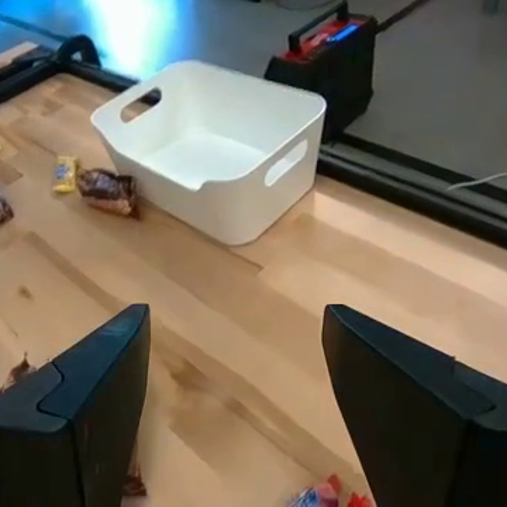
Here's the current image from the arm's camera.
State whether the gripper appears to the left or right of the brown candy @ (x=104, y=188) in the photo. right
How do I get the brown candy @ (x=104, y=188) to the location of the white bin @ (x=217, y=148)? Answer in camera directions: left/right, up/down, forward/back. right: 11.1 centimeters; up: 5.1 centimeters; forward: 5.4 centimeters
